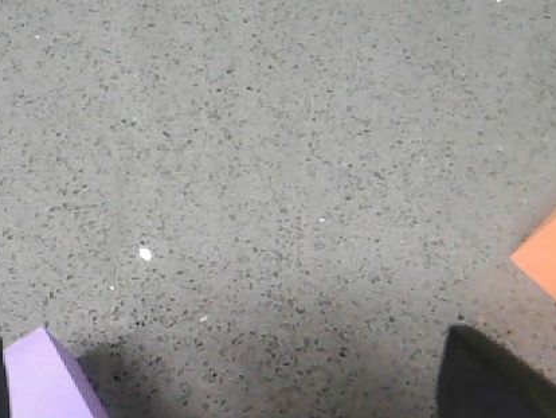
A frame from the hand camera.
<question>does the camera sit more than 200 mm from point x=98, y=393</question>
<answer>Yes.</answer>
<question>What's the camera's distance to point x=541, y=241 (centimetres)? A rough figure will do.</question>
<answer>About 29 cm.</answer>
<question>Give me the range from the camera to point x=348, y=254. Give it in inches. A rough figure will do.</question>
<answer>About 12 in.</answer>
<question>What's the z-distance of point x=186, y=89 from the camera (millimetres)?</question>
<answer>About 333 mm.</answer>
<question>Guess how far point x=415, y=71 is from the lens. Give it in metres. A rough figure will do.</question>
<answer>About 0.35 m.</answer>
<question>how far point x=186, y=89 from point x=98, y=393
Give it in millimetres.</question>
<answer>About 153 mm.</answer>
